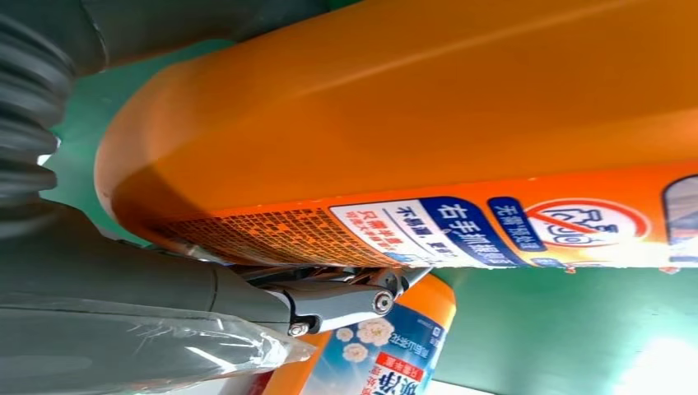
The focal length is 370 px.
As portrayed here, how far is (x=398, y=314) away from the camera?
0.737 ft

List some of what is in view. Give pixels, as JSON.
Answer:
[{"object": "orange bottle", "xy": [428, 123]}]
